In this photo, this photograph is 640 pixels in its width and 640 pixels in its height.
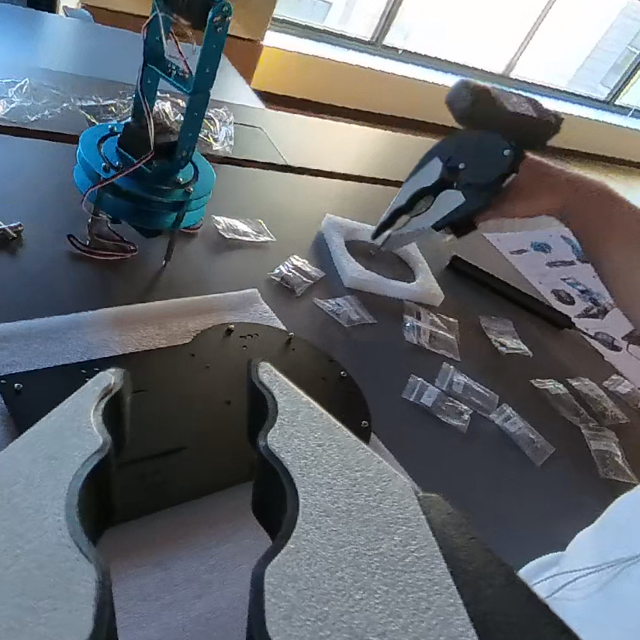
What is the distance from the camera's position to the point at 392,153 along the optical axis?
1.046 meters

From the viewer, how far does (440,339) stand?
0.681 m

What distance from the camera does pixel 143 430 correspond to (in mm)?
401

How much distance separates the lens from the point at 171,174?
543mm

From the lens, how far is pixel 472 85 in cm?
63.3
